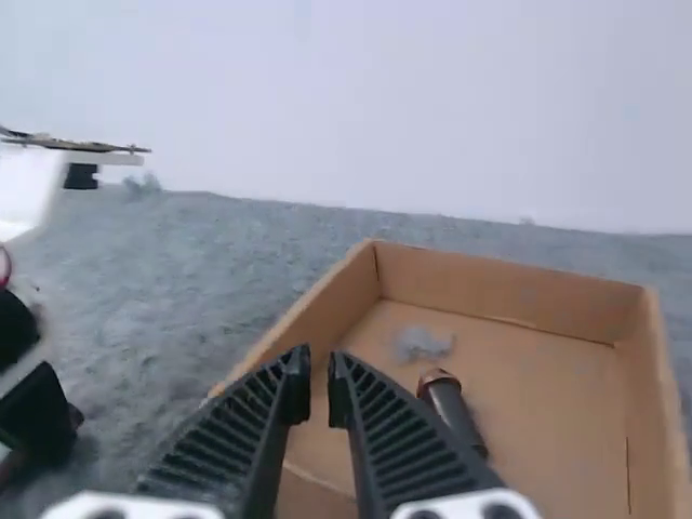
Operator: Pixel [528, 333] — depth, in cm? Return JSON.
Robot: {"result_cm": 26.5}
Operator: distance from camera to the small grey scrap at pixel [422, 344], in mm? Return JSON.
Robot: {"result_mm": 252}
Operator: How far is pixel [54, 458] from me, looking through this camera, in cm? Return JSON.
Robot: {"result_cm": 20.3}
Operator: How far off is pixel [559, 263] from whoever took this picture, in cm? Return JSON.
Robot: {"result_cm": 33.4}
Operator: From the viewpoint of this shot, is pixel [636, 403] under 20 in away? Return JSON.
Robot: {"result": true}
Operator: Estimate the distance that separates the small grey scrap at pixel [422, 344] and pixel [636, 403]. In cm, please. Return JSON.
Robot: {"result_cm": 9.7}
